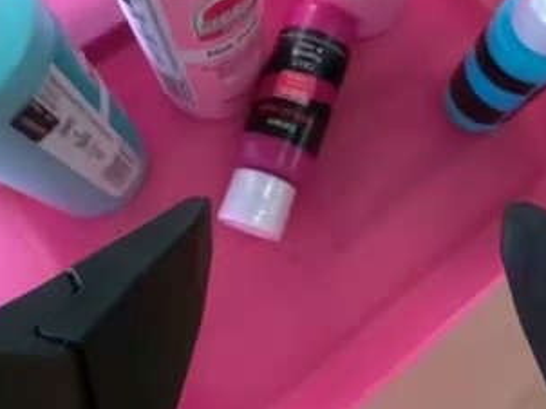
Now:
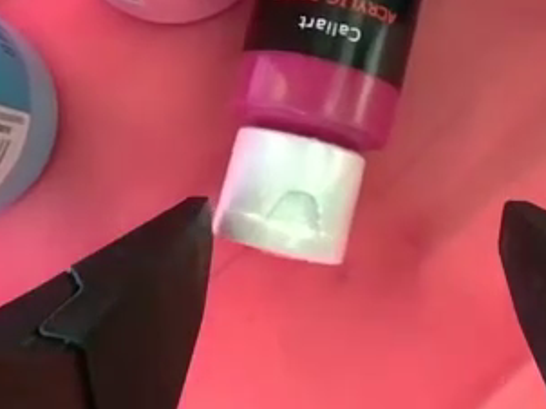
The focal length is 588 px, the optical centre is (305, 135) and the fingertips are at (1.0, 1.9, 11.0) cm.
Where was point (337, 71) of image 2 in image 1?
[284, 144]
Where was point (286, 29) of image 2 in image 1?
[262, 123]
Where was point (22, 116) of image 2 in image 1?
[138, 158]
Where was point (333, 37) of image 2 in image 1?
[282, 128]
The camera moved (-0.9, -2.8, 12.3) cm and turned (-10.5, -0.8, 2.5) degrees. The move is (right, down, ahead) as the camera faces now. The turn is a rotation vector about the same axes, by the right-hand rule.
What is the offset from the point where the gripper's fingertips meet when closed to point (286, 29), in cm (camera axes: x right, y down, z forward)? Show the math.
In image 1: (262, 123)
Lens distortion: small, but the shift is too small to rely on once the turn is undone
Depth ≈ 10.8 cm
Right of the camera = (x − centre x) × depth ÷ focal length = (286 − 305) × 10.8 ÷ 588 = -0.3 cm
Down from the camera = (y − centre y) × depth ÷ focal length = (29 − 135) × 10.8 ÷ 588 = -1.9 cm
Offset = (right, down, depth) − fingertips = (-0.3, -1.9, 10.8) − (1.0, 1.9, 11.0) = (-1.3, -3.8, -0.2) cm
Would closing now pinch that exact spot? no
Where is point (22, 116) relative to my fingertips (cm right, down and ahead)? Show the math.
In image 1: (138, 158)
Lens distortion: small
Corrected for the turn = (138, 158) rotated by (10.5, 0.8, -2.5) degrees = (144, 57)
Parallax in x = 144 − 22 = 122 px
Pixels from centre = 144 − 305 = -161 px
Depth = (focal length × move right − pixels from centre × move ahead) ÷ parallax = (588 × (-0.9) − (-161) × 12.3) ÷ 122 = (-529.2 − (-1980.3)) ÷ 122 = 1451.1 ÷ 122 = 11.9 cm
Right of the camera = (x − centre x) × depth ÷ focal length = (22 − 305) × 11.9 ÷ 588 = -5.7 cm
Down from the camera = (y − centre y) × depth ÷ focal length = (116 − 135) × 11.9 ÷ 588 = -0.4 cm
Offset = (right, down, depth) − fingertips = (-5.7, -0.4, 11.9) − (1.0, 1.9, 11.0) = (-6.7, -2.3, 0.9) cm
Would closing now pinch that exact spot? no
